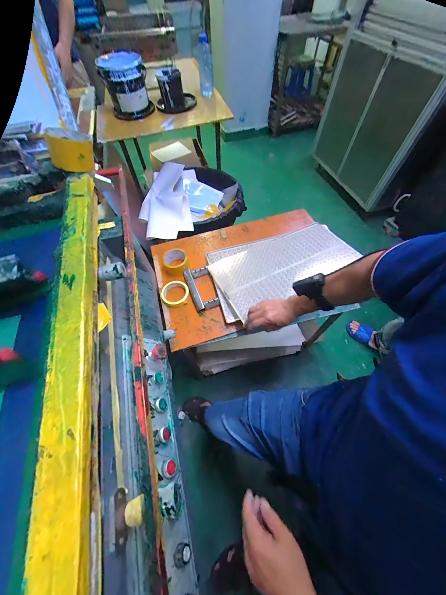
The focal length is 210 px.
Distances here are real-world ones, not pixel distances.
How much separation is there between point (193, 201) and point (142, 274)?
84.2 cm

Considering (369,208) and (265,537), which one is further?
(369,208)

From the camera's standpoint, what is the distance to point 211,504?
3.175 feet

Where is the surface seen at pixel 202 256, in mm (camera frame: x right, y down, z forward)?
(-84, -171, 885)

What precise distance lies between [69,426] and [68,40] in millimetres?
2180

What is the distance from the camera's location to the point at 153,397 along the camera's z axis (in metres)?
0.485

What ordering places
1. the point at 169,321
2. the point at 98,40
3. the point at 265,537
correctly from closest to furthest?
the point at 265,537 < the point at 169,321 < the point at 98,40

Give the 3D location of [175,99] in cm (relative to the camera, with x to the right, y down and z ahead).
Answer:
(-25.0, -104.6, 113.0)

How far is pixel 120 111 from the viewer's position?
1100 mm

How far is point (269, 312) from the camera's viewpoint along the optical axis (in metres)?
0.557

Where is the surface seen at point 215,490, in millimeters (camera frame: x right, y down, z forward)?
(-37, 905, 1006)

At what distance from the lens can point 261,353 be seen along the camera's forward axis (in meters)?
1.139

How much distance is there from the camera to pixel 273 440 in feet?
1.614

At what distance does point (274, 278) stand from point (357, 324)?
862 millimetres

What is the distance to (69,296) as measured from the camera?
29.8 cm

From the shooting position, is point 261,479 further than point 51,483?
Yes

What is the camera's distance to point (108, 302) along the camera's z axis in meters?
0.497

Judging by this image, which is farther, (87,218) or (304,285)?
(304,285)

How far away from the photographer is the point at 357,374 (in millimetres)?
1137

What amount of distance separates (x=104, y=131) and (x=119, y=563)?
5.295 feet

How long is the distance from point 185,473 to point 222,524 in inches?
9.70

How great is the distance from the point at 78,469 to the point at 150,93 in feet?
5.718

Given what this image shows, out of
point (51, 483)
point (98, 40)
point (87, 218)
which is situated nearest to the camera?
point (51, 483)
